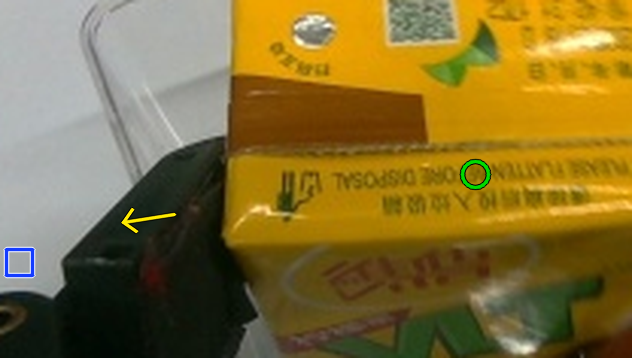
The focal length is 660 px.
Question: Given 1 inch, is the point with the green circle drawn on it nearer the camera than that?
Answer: Nope.

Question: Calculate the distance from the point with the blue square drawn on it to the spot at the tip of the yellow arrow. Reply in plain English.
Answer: The Euclidean distance from the point with the blue square drawn on it to the spot at the tip of the yellow arrow measures 5.8 inches.

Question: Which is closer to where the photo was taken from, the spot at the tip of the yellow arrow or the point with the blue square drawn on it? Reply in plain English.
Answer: Looking at the spot at the tip of the yellow arrow and the point with the blue square drawn on it, what sits nearer the lens is the spot at the tip of the yellow arrow.

